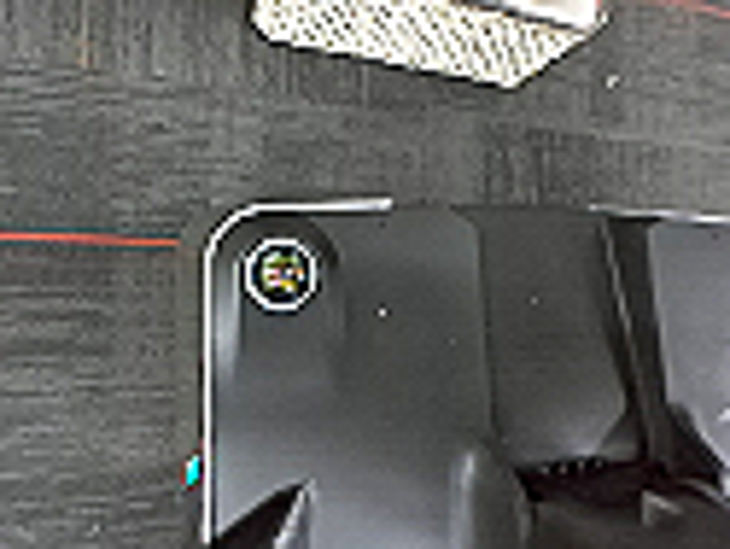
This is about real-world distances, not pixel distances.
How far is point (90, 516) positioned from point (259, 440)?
0.363 metres

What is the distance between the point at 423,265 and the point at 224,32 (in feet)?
1.408

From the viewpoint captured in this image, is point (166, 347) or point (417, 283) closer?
point (417, 283)

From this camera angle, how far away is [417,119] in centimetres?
74.7

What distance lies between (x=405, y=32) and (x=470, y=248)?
0.331m

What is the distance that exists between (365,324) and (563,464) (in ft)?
0.789

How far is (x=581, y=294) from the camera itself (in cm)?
53.8

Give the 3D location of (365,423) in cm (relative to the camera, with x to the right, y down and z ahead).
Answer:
(0.0, 11.7, 40.9)

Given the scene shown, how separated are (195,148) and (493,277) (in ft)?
1.295

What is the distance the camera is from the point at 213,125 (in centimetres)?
65.9

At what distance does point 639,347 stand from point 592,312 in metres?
0.058

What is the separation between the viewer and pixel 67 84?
610mm

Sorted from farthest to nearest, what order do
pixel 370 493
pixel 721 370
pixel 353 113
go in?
pixel 353 113
pixel 721 370
pixel 370 493

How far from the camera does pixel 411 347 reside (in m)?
0.432

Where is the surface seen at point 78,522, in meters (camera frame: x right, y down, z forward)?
(-0.328, 0.286, 0.599)

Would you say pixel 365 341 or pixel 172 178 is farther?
pixel 172 178

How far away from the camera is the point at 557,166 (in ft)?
2.691

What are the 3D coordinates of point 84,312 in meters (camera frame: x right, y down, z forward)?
(-0.322, 0.044, 0.609)

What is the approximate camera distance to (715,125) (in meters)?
0.927

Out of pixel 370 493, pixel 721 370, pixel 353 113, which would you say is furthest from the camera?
pixel 353 113

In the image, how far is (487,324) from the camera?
19.58 inches

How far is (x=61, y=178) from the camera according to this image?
605mm

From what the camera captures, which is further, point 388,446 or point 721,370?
point 721,370
